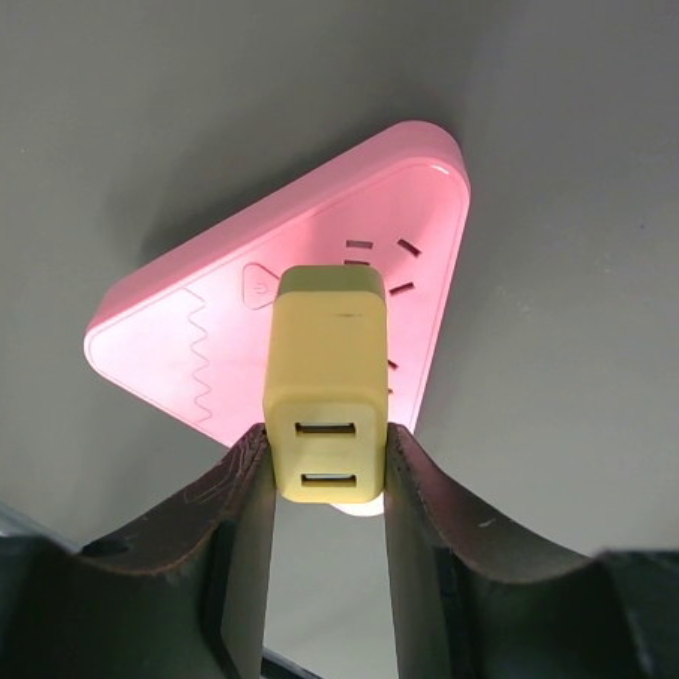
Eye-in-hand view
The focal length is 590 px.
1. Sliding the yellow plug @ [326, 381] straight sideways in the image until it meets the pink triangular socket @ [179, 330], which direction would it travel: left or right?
left
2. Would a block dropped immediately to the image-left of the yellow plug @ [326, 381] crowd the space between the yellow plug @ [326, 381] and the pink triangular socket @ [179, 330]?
yes
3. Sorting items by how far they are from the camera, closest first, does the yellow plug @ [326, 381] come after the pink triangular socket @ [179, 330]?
no
